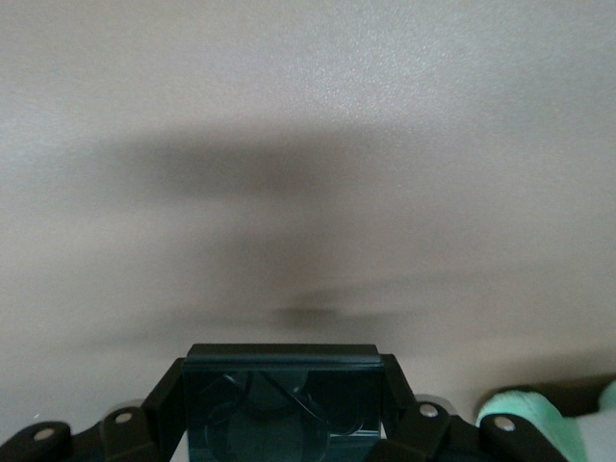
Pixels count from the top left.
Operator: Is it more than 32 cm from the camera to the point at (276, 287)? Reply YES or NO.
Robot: NO
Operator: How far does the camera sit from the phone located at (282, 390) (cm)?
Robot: Approx. 13.5 cm
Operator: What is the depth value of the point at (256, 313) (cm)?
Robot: Approx. 17.8 cm
